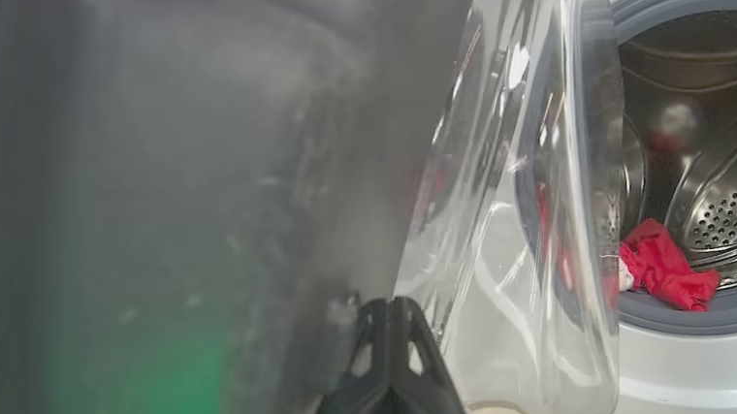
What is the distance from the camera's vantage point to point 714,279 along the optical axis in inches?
18.82

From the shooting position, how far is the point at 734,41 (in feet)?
2.108

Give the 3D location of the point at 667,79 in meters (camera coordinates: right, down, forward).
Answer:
(0.455, -0.194, 0.702)

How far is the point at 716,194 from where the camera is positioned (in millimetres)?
706

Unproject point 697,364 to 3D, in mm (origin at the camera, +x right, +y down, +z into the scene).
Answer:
(354, 167, 459)

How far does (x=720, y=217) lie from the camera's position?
2.327 ft

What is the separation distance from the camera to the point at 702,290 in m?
0.474

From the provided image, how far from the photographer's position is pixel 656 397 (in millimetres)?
474

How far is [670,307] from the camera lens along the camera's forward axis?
47.5cm

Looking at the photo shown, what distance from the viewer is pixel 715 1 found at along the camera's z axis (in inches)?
14.62

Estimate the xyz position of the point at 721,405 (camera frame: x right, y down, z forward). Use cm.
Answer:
(37.1, 20.6, 43.9)

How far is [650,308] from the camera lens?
472mm
